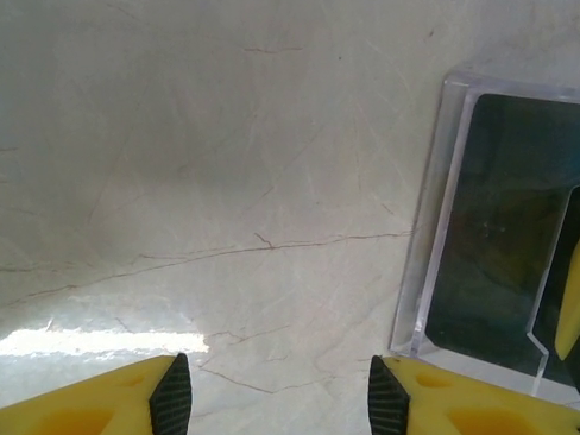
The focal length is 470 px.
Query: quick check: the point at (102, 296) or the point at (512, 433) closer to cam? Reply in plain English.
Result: Measured from the camera, the closer of the point at (102, 296) and the point at (512, 433) is the point at (512, 433).
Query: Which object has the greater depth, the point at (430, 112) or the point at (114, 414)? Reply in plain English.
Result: For the point at (430, 112) versus the point at (114, 414), the deeper object is the point at (430, 112).
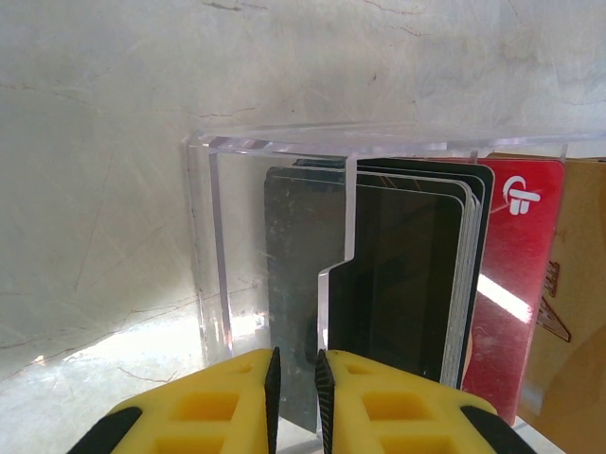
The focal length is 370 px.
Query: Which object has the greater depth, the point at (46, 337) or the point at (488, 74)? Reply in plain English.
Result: For the point at (46, 337) versus the point at (488, 74), the deeper object is the point at (488, 74).
